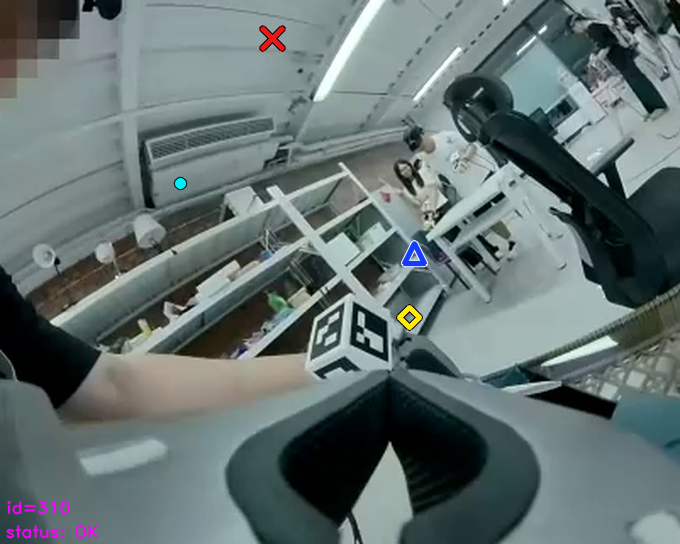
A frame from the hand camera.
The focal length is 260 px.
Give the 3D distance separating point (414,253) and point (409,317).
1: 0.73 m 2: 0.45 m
1
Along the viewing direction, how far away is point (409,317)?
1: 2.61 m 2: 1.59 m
1
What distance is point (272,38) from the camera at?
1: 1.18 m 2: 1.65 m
2
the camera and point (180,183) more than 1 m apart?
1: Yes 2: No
1
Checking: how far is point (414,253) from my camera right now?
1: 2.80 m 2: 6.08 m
1
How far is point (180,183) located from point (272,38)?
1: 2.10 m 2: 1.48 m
2
